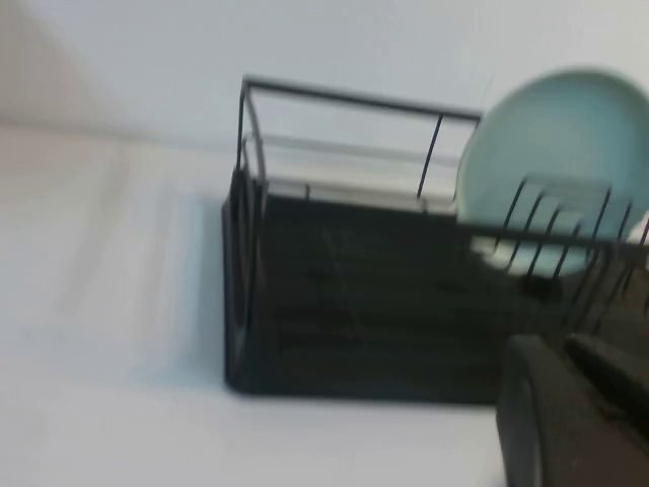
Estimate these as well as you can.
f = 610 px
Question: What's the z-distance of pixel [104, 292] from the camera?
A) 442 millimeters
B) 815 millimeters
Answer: A

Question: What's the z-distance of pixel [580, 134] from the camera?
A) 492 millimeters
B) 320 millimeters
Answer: A

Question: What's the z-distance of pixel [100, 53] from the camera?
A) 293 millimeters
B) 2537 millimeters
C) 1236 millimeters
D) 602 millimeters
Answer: D

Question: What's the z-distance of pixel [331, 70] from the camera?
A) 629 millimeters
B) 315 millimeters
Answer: A

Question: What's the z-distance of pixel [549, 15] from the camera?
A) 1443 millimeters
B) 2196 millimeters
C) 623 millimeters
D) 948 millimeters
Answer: C

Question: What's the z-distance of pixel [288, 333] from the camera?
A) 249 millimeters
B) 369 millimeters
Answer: B

